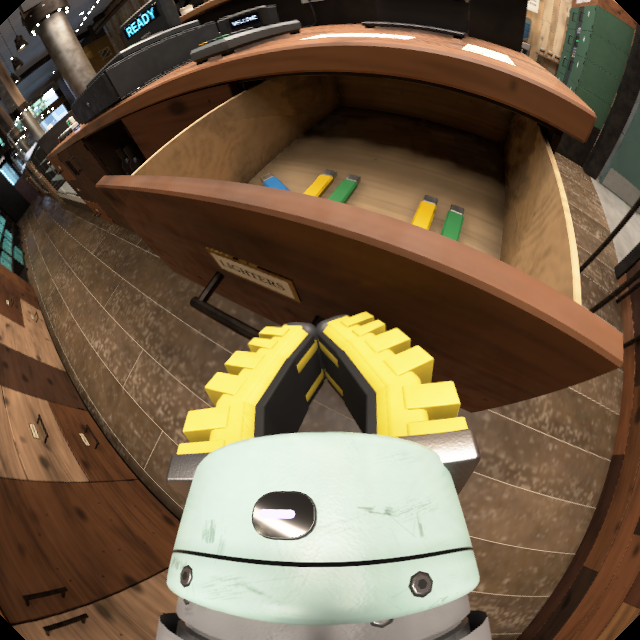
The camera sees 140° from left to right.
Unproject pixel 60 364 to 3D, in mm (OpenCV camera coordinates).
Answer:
(-1605, 275, 1035)

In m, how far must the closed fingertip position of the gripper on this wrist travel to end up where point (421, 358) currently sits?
0.050

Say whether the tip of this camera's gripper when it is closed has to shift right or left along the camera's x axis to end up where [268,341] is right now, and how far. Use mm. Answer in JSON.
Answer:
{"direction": "left", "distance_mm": 22}

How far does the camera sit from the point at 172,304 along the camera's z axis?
120.2 cm

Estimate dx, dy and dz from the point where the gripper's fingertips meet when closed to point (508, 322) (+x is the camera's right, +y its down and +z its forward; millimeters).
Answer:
(76, -17, -29)

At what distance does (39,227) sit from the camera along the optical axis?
8.457ft

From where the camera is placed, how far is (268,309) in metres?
0.261

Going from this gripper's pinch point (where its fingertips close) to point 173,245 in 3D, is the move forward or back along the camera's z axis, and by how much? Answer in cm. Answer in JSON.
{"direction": "forward", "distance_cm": 11.7}

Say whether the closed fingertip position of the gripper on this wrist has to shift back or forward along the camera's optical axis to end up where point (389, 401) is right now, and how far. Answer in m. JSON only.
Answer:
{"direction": "back", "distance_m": 0.049}

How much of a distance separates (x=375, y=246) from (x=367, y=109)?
62.7cm

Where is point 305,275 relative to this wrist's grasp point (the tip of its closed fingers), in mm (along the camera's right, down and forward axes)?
(-9, -43, 33)

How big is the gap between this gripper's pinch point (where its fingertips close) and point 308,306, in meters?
0.082

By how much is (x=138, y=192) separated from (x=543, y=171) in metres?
0.369

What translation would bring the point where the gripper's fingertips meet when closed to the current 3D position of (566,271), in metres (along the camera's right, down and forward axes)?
(0.151, -0.048, -0.009)

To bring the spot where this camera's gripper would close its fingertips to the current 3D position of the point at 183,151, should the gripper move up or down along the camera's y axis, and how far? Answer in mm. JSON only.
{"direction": "up", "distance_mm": 239}

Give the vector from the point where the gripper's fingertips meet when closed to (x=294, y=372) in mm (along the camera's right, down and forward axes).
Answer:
(-10, 2, -20)

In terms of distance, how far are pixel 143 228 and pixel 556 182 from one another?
0.410 m

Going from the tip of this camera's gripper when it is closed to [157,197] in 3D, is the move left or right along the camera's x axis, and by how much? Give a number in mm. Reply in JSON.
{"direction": "left", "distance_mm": 117}

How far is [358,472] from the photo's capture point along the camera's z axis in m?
0.037

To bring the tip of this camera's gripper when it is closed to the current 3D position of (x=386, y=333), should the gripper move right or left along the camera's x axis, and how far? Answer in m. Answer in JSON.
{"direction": "right", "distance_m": 0.024}
